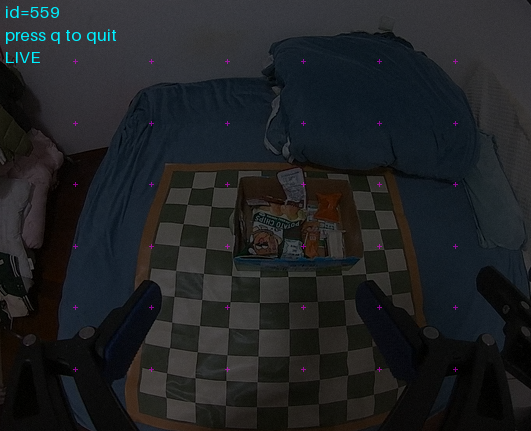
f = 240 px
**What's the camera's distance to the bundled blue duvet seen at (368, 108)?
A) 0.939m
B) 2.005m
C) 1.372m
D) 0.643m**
D) 0.643m

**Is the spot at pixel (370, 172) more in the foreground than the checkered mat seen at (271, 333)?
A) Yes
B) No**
B) No

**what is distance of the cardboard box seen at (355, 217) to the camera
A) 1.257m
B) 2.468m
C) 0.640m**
C) 0.640m

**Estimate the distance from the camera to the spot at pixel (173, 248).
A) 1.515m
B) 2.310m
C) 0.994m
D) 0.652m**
D) 0.652m

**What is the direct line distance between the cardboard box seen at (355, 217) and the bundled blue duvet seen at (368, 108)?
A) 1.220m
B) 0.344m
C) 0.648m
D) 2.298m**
B) 0.344m

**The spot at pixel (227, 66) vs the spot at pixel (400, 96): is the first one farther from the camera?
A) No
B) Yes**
B) Yes

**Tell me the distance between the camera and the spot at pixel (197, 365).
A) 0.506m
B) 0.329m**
A) 0.506m

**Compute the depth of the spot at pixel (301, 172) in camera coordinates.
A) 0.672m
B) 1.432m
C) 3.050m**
A) 0.672m

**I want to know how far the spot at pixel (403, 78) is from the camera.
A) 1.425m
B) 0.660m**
B) 0.660m

